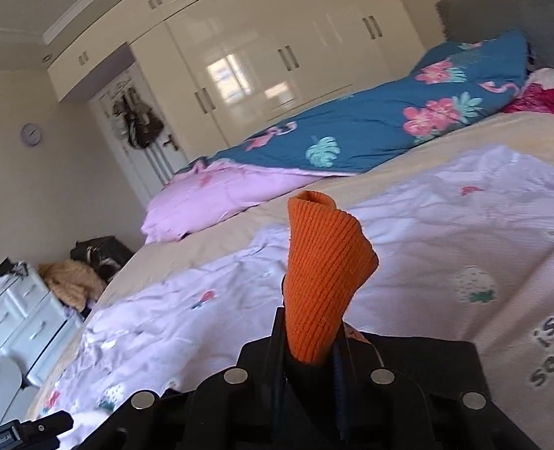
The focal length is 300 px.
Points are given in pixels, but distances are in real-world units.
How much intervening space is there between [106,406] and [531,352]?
0.618 m

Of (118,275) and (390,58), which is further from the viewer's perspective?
(390,58)

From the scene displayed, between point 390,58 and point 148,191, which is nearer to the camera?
point 390,58

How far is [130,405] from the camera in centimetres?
6.1

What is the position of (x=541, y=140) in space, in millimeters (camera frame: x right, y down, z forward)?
(644, -227, 511)

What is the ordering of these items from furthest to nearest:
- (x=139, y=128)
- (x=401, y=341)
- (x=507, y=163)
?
(x=139, y=128) → (x=507, y=163) → (x=401, y=341)

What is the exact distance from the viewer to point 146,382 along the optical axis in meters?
0.434

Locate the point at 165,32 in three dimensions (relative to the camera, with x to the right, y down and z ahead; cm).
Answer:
(-104.2, -173.5, 219.3)

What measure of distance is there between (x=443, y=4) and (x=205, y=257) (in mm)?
2019

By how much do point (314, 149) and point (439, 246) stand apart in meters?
0.658

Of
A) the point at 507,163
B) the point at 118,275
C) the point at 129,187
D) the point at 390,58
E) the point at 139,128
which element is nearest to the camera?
the point at 507,163

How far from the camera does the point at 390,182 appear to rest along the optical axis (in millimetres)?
718

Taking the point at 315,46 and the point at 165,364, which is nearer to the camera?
the point at 165,364

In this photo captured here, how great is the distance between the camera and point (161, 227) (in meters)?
1.262

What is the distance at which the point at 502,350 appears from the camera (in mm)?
205

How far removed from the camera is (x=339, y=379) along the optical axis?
0.239 ft

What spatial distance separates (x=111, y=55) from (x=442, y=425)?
10.607ft

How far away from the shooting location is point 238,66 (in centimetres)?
233.7

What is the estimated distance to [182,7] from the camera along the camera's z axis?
2.097 m

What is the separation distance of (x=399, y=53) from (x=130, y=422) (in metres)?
2.906

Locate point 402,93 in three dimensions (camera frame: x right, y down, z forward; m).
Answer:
(0.389, -0.428, 0.845)

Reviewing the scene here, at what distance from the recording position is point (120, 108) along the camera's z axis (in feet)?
9.488

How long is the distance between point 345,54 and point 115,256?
2515 mm
